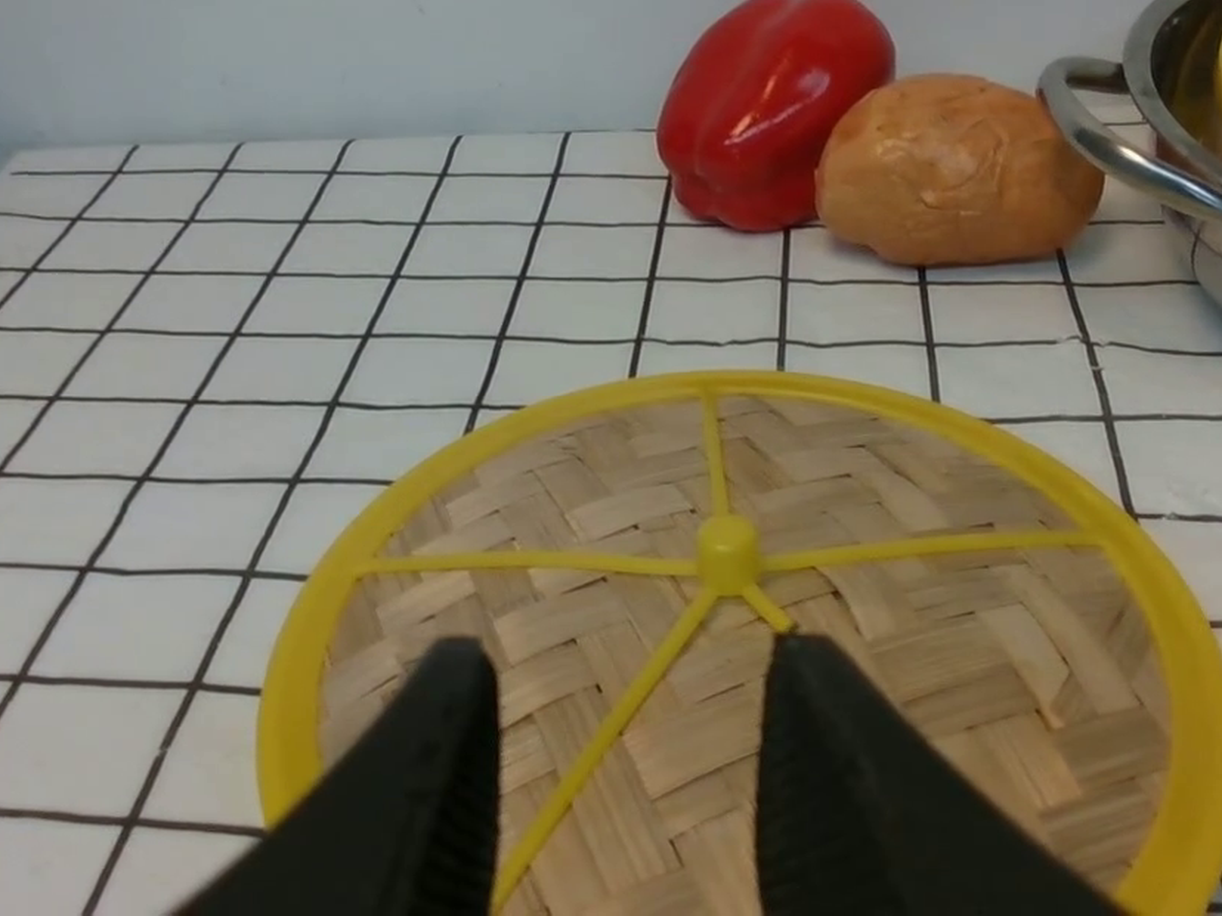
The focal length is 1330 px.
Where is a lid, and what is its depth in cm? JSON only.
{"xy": [684, 511], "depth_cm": 32.6}
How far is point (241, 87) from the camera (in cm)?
59.0
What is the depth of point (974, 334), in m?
0.432
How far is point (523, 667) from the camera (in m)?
0.290
